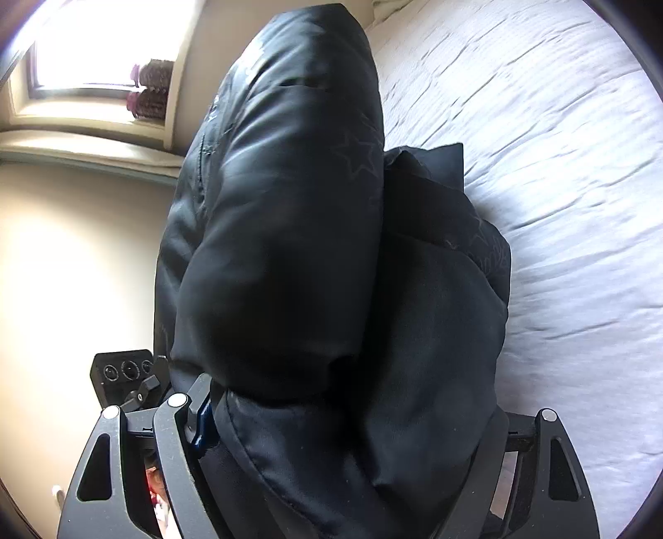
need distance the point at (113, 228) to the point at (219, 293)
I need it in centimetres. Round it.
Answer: 140
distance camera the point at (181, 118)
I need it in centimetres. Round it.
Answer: 79
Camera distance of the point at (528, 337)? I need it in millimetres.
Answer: 91
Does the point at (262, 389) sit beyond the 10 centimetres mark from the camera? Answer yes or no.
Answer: No
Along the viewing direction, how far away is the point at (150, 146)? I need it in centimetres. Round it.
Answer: 89
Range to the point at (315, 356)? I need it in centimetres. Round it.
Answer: 6
